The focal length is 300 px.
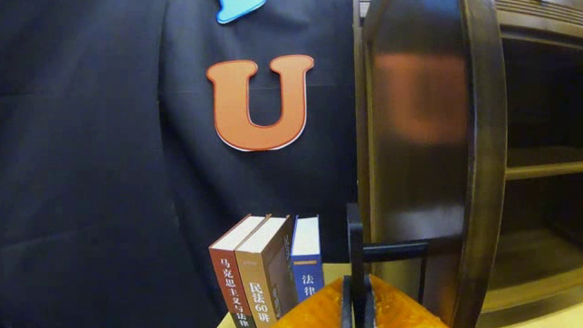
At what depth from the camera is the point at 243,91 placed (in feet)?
2.55

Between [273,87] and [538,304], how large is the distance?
88.5 cm

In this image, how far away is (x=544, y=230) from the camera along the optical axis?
0.52 m

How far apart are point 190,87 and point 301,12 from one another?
0.40 metres

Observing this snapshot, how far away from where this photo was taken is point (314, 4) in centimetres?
70.9

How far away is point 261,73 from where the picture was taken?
2.516ft

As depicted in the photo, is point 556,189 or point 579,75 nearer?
point 579,75

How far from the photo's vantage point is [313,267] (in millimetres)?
346

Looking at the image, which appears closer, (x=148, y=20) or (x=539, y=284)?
(x=539, y=284)

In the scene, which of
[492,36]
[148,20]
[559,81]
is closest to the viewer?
[492,36]

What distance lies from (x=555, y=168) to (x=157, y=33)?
100.4cm

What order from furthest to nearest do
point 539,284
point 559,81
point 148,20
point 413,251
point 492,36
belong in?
point 148,20
point 559,81
point 539,284
point 413,251
point 492,36

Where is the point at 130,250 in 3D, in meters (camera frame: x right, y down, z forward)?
(-0.442, 0.254, 0.656)

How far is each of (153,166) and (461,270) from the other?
0.81 metres

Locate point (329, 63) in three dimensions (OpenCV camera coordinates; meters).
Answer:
(0.093, -0.301, 0.723)

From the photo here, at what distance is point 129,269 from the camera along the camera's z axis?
63.7 centimetres

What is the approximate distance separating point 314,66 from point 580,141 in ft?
2.35

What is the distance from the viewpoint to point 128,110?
0.68 m

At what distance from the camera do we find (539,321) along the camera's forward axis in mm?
322

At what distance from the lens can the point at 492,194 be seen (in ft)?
0.29

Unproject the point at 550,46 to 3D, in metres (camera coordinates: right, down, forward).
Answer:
(0.354, -0.194, 0.254)

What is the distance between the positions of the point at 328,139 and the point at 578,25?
25.11 inches

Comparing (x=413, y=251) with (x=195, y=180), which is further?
(x=195, y=180)
